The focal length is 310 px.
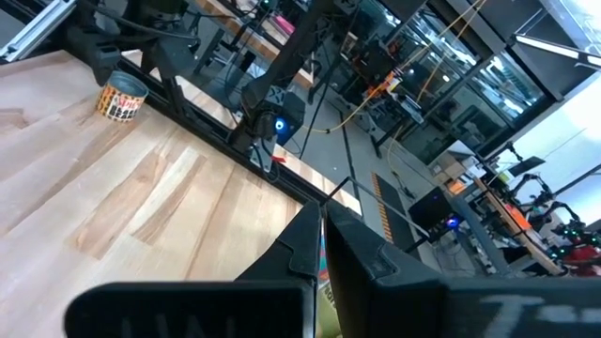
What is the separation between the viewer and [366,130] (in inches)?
199.16

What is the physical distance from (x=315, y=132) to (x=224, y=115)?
291.0 cm

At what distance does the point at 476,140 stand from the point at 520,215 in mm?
1934

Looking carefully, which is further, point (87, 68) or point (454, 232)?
point (454, 232)

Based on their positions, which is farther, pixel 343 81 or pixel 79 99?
pixel 343 81

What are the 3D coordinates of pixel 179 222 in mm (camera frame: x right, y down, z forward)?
(-177, 80, 459)

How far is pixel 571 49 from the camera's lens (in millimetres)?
3015

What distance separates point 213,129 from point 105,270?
1.261ft

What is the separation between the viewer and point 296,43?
0.534 meters

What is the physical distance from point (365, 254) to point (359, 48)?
4.473 metres

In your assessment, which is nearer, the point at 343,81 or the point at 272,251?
the point at 272,251

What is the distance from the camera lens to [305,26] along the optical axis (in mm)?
521

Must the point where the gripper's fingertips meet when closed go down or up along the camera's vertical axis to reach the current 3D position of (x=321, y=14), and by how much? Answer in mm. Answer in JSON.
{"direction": "up", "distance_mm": 272}

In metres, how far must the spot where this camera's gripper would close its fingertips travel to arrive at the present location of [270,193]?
0.562

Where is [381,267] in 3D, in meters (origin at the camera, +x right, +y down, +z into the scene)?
(0.017, 0.020, 0.063)

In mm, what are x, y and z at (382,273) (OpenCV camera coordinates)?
(17, 21, 61)

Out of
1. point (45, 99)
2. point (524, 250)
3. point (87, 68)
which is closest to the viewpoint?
point (45, 99)

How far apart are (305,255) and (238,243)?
458 mm

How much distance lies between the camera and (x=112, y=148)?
18.59 inches

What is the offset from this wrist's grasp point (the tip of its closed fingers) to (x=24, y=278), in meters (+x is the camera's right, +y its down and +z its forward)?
(-0.275, 0.088, 0.185)

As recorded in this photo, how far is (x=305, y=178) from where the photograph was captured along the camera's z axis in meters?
0.790

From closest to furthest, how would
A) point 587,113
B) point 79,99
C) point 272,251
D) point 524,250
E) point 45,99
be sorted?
1. point 272,251
2. point 45,99
3. point 79,99
4. point 524,250
5. point 587,113

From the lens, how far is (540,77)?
4363 mm

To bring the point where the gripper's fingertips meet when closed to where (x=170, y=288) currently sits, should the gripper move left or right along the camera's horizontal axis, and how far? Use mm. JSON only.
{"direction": "left", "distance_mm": 25}

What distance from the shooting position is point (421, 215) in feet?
11.631

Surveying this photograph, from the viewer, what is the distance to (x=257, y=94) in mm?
581

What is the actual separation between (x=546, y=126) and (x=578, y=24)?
1.328m
